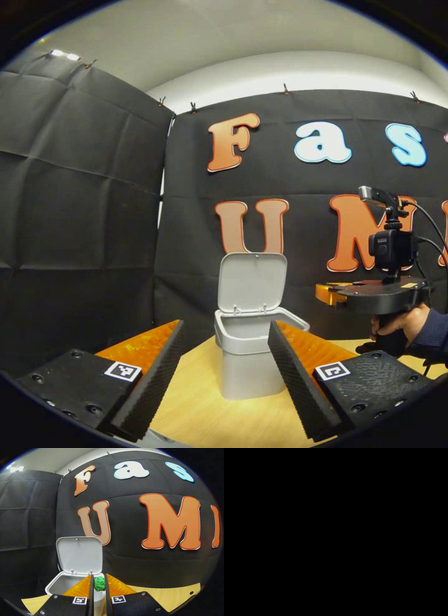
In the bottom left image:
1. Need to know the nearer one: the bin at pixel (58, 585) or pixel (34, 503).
bin at pixel (58, 585)
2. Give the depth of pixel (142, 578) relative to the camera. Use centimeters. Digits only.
44.2
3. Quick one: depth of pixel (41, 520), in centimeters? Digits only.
55.3
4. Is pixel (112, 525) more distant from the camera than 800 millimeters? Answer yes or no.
No.
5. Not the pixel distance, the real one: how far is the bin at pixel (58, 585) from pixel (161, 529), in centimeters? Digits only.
53.9
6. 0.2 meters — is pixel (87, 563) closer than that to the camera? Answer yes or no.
No.
